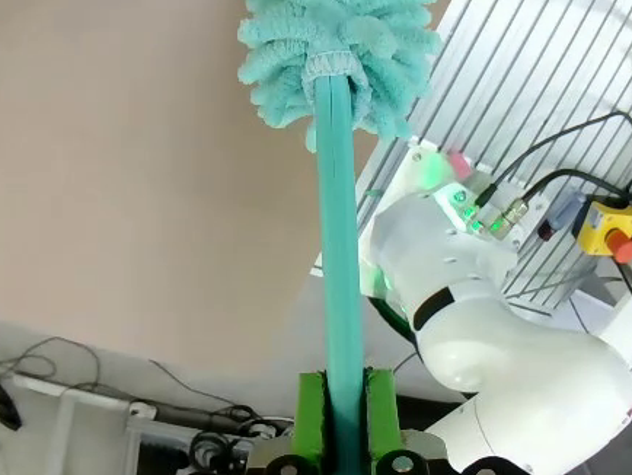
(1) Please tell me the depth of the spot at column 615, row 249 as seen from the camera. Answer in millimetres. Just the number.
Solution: 680
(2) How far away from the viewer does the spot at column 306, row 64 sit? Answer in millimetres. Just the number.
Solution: 142
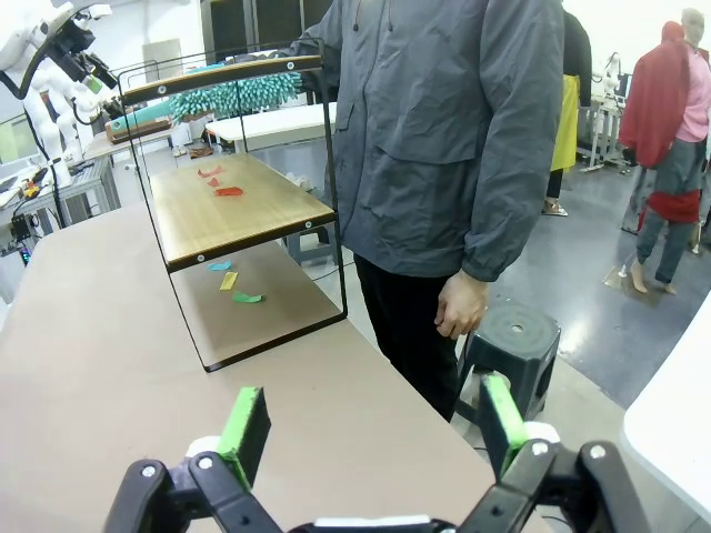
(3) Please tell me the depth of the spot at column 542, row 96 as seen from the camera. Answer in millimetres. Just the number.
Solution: 431
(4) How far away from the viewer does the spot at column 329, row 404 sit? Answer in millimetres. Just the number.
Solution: 431
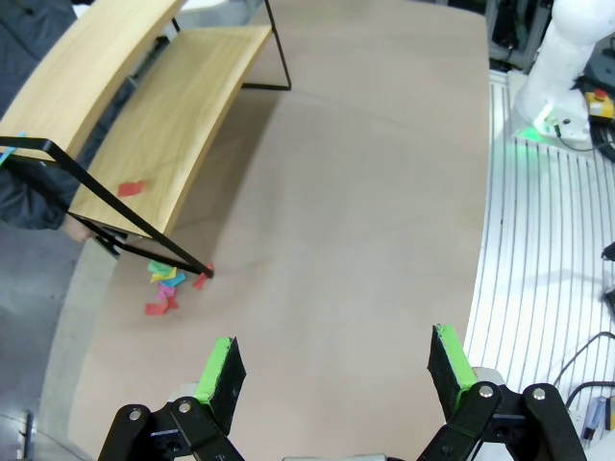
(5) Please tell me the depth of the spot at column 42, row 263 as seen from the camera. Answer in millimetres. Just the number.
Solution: 1594
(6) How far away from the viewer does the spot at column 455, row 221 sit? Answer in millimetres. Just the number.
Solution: 518
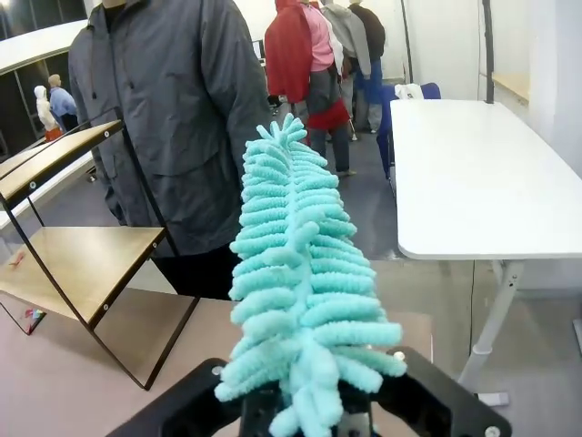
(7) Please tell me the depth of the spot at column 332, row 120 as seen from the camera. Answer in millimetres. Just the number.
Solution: 2239
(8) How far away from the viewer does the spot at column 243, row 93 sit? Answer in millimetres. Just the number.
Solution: 569
